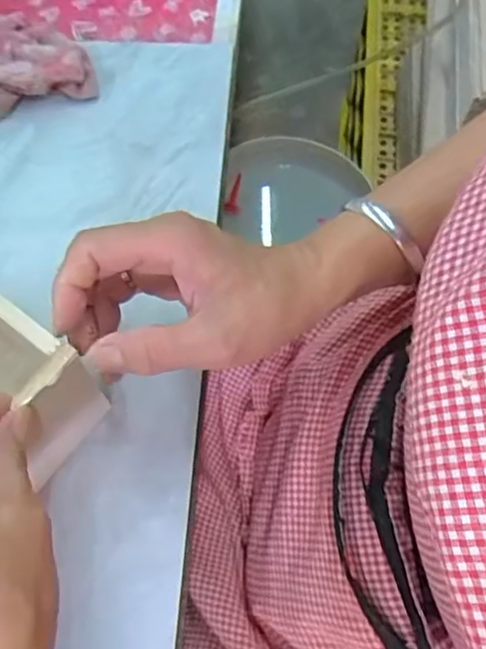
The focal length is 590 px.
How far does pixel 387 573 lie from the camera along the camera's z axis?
30.5cm

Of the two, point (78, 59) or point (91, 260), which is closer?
point (91, 260)

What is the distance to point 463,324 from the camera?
18.3 cm

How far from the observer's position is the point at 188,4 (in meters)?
0.515

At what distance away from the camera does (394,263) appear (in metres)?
0.312

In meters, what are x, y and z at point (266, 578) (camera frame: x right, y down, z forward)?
(0.014, 0.154, 0.365)

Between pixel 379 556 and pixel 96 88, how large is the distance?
1.254ft

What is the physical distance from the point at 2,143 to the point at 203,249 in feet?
0.854

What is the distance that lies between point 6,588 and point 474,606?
0.141m

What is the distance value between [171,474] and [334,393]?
0.360 ft

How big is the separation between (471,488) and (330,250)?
162mm

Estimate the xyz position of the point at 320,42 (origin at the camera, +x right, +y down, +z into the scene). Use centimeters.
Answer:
(20.3, -74.1, 156.4)

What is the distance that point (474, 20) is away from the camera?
2.050 feet

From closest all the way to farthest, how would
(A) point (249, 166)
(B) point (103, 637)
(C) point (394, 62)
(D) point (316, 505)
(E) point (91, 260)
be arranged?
(E) point (91, 260), (B) point (103, 637), (D) point (316, 505), (A) point (249, 166), (C) point (394, 62)

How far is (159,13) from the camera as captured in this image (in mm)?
516

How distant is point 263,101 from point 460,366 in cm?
133.0

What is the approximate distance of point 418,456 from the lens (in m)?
0.186

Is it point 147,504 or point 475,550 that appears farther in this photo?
point 147,504

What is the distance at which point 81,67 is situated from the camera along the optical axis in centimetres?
44.7

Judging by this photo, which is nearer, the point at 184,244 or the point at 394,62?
the point at 184,244

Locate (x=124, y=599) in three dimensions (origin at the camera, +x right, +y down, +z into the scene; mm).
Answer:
(-63, 146, 316)

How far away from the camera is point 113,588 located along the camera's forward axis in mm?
318

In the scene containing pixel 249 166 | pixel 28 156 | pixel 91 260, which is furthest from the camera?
pixel 249 166
